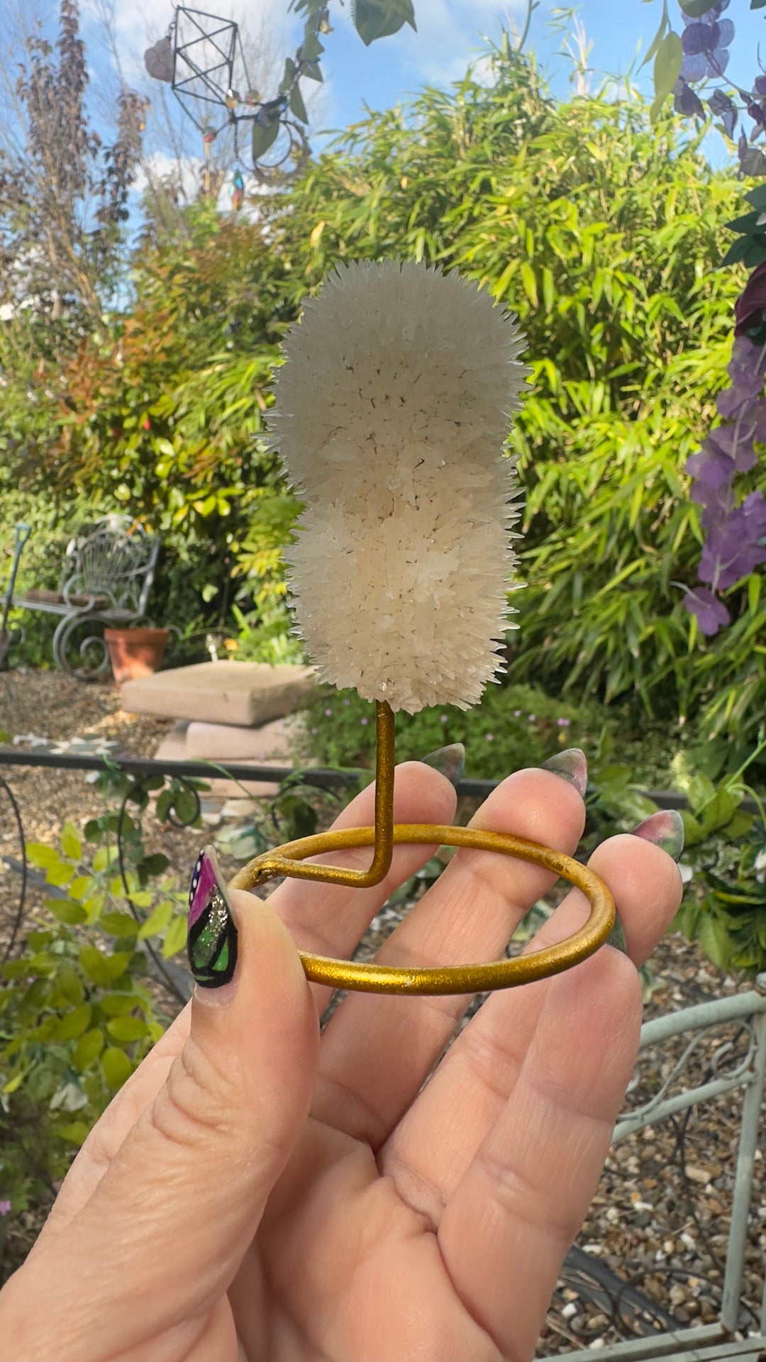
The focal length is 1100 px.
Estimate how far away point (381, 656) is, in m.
0.147
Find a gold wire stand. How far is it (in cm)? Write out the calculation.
Position in the image: (379, 870)
Endpoints: (264, 851), (603, 944)
Size in pixels = sqrt((603 - 264)**2 + (944 - 851)**2) = 352 px
True size ~ 5.3 cm
Depth = focal length * true size / size in pixels = 1100 * 5.3 / 352 = 16.6 cm
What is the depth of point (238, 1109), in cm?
15.8
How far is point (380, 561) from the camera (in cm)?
14.7
